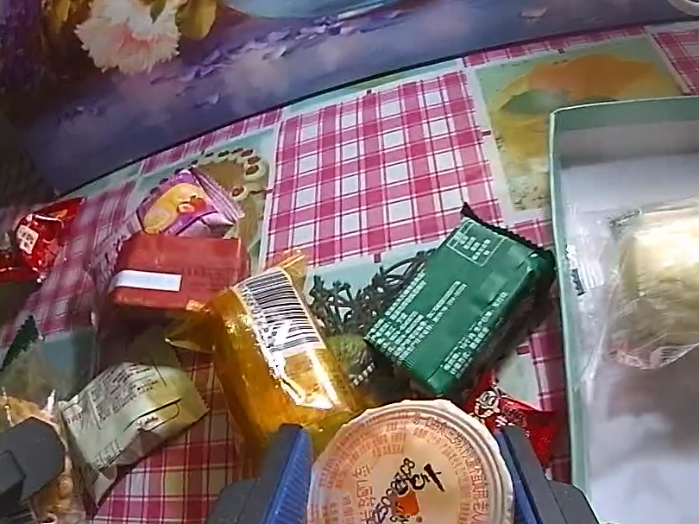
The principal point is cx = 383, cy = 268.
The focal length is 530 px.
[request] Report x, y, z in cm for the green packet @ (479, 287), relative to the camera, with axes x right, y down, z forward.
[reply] [3.3, -0.4, 20.3]
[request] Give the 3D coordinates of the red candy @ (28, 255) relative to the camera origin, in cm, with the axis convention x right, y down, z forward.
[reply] [-26.2, -3.0, 31.3]
